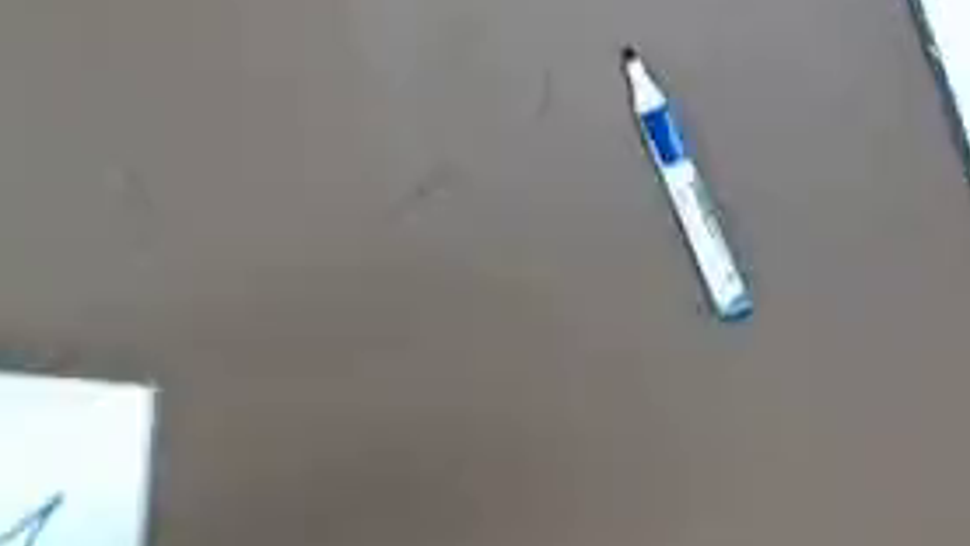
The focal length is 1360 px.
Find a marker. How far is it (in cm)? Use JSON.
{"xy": [698, 222], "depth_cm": 64.1}
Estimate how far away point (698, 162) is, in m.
0.64
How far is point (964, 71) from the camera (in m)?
0.64
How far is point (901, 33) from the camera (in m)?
0.64
